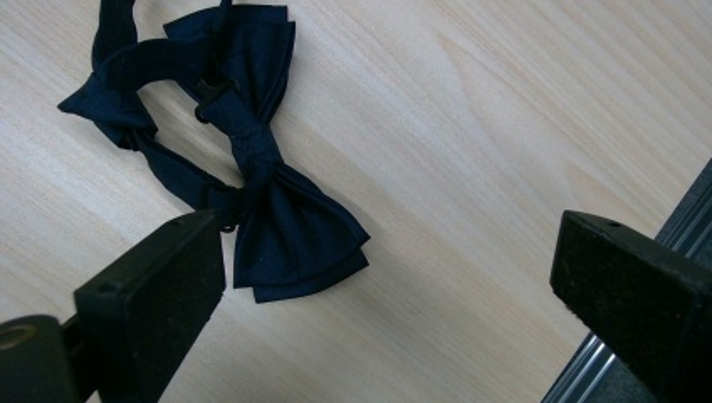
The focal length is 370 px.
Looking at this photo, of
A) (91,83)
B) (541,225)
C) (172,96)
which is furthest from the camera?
(541,225)

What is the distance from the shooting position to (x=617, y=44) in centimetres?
17.7

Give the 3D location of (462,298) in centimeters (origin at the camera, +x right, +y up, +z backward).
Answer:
(5.0, -4.5, -16.9)

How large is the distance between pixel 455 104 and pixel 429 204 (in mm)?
47

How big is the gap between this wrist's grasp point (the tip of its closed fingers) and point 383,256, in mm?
55

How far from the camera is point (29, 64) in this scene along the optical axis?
0.463 feet

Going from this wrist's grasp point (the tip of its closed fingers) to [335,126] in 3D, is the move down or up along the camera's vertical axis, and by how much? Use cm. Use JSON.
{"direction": "up", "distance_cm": 3.9}

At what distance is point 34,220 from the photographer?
0.467ft

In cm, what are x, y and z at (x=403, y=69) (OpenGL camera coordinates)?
(2.2, 5.9, -16.3)

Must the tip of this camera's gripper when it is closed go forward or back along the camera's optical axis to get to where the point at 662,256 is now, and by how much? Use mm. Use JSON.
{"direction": "back", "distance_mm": 45}

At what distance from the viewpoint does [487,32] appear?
16.9cm

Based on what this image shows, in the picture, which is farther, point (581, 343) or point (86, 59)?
point (581, 343)

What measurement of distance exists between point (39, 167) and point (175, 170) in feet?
0.204

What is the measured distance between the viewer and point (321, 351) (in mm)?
160

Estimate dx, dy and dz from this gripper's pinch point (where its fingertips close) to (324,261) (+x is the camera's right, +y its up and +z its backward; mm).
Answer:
(-21, -18, -37)

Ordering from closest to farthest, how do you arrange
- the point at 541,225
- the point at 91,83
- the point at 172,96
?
1. the point at 91,83
2. the point at 172,96
3. the point at 541,225

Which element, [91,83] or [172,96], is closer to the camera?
[91,83]

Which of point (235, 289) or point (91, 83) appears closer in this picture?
point (91, 83)

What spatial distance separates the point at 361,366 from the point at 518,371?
0.250 feet

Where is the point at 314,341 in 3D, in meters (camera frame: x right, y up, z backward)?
(-0.018, -0.062, -0.160)

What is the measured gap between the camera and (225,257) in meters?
0.152

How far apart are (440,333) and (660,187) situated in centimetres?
13.5

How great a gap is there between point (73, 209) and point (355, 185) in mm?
114

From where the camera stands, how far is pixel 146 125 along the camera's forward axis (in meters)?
0.132

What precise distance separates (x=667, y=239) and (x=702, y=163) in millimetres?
43

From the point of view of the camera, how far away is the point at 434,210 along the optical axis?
6.56 inches

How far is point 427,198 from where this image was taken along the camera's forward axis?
0.545 feet
